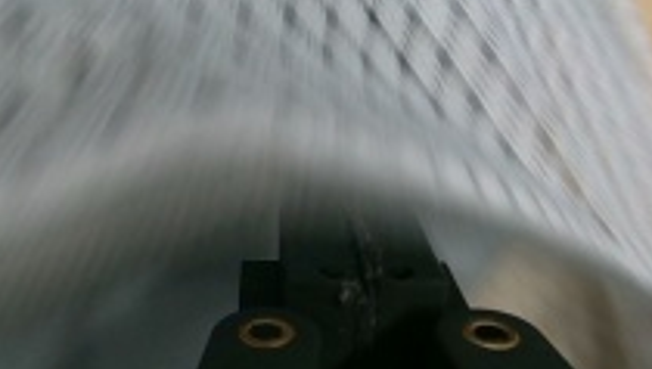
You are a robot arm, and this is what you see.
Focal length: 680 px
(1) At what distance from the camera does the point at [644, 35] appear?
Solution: Its depth is about 20.1cm.
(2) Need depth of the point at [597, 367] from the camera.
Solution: I'd estimate 15.0cm.
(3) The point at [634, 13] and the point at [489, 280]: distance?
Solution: ~10.2cm
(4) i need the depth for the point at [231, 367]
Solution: Estimated at 6.7cm.
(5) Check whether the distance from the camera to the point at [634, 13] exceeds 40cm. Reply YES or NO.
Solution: NO
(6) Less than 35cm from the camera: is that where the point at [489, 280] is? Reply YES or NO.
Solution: YES
